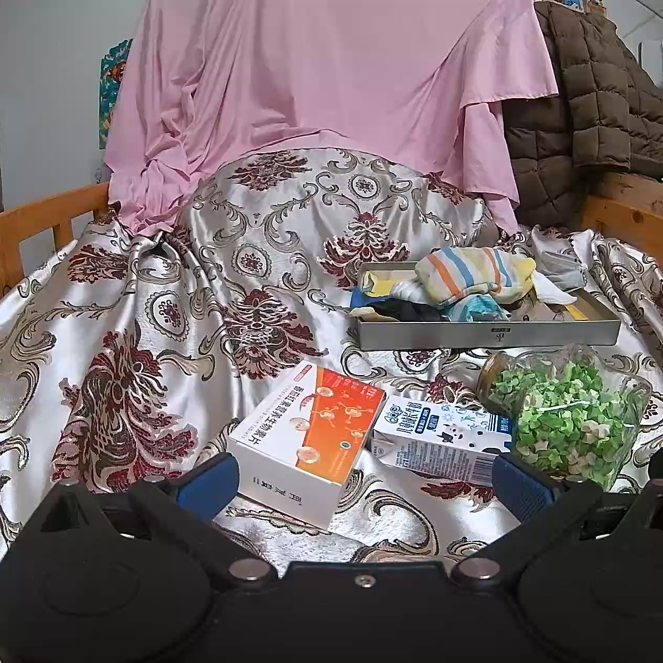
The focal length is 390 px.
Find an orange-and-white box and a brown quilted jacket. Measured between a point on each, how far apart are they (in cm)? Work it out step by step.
Orange-and-white box: at (309, 436), depth ≈ 24.3 cm
Brown quilted jacket: at (597, 105), depth ≈ 58.7 cm
Difference in the image plane ≈ 78.6 cm
Depth difference = 58.7 - 24.3 = 34.4 cm
Distance = sqrt(difference in the image plane^2 + depth difference^2) = sqrt(78.6^2 + 34.4^2) = 85.8 cm
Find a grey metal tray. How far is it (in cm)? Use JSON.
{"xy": [487, 334], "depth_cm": 43.7}
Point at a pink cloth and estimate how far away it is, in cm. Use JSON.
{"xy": [330, 95], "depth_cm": 88.7}
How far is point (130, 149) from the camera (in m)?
0.833
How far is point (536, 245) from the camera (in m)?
0.717
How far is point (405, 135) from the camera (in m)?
0.968
